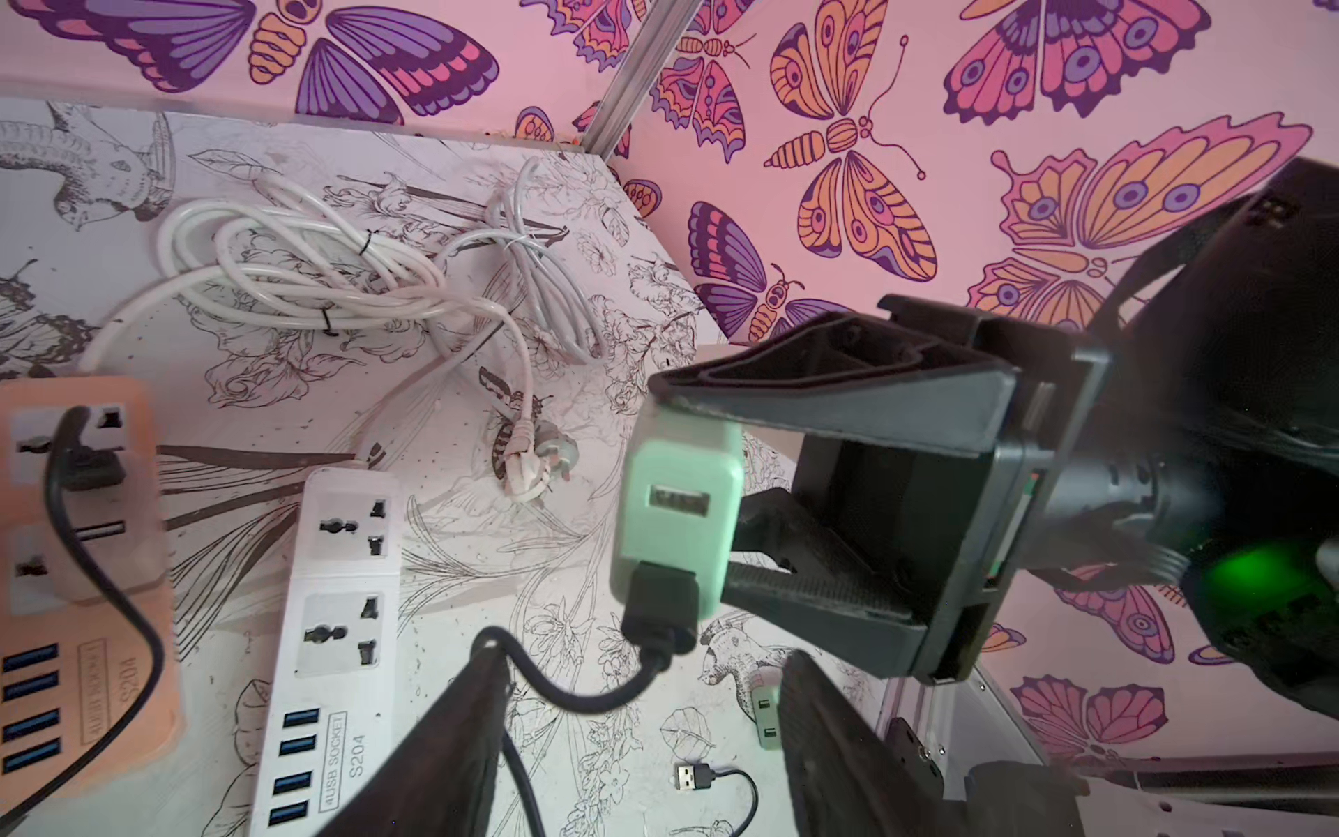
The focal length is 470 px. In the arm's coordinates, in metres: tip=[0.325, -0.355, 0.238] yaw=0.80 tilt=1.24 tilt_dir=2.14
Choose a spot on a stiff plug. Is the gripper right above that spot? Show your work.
Stiff plug: at (660, 611)
Where the gripper would land: (648, 676)
Offset right in the picture ~ -0.003 m
Offset up in the picture ~ 0.010 m
Picture right, in the arm's axes = (cos(yaw), sin(yaw)) = (cos(0.80), sin(0.80)) = (0.697, 0.717)
Picture up, in the arm's axes = (-sin(yaw), cos(yaw)) = (-0.717, 0.697)
Move = offset right * picture right + offset up * picture up = -0.003 * (0.697, 0.717) + 0.010 * (-0.717, 0.697) = (-0.009, 0.005) m
New position = tip + move = (0.325, -0.355) + (-0.009, 0.005) = (0.316, -0.350) m
Distance to move = sqrt((-0.009)**2 + 0.005**2) = 0.010 m
Lined up (within 0.02 m)? 0.010 < 0.02, so yes
